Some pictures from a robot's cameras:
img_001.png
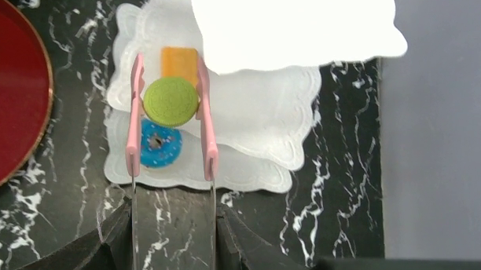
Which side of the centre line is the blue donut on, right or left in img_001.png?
left
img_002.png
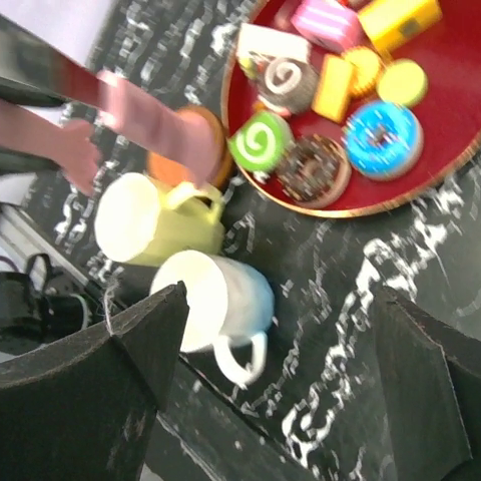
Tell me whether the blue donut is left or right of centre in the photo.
right
